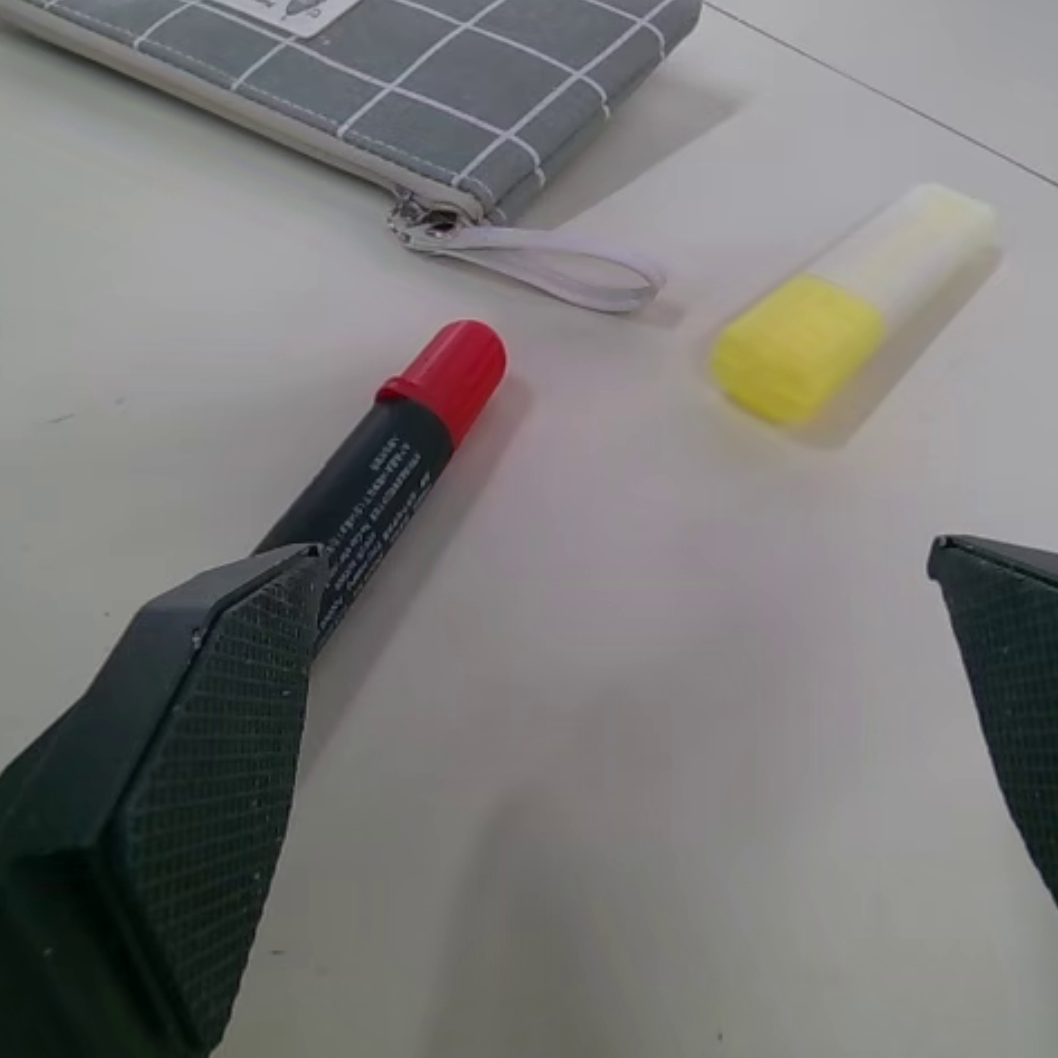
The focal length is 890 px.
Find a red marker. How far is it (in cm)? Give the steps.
Pixel: (372, 486)
Endpoints: (346, 444), (421, 500)
Apparent size = √((421 - 346)² + (500 - 444)²) = 94 px
Physical size ≈ 1.6 cm
Depth = focal length × physical size / apparent size = 890 × 1.6 / 94 = 15.1 cm
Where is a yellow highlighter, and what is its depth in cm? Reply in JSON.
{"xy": [799, 343], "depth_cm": 18.6}
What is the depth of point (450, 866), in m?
0.12
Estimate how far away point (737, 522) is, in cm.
17.5
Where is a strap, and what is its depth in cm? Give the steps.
Pixel: (522, 253)
Endpoints: (406, 228), (658, 291)
Apparent size = √((658 - 406)² + (291 - 228)²) = 260 px
Physical size ≈ 6.3 cm
Depth = focal length × physical size / apparent size = 890 × 6.3 / 260 = 21.6 cm
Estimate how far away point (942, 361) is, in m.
0.22
